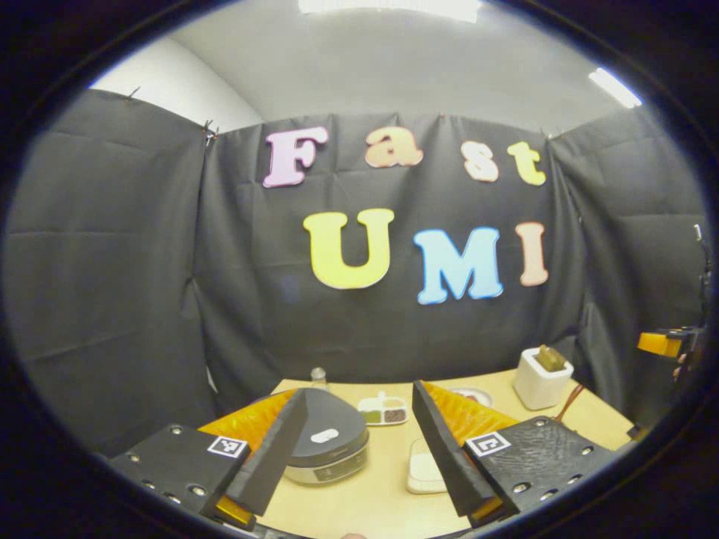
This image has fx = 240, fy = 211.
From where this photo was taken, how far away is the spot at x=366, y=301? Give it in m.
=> 0.945 m
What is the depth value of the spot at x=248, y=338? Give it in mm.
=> 962 mm
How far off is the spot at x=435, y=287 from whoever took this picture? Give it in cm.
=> 93.1 cm
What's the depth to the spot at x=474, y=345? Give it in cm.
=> 91.7 cm
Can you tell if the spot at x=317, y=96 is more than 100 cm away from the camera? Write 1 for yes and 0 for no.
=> 1
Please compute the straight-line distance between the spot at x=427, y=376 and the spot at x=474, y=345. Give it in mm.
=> 259 mm
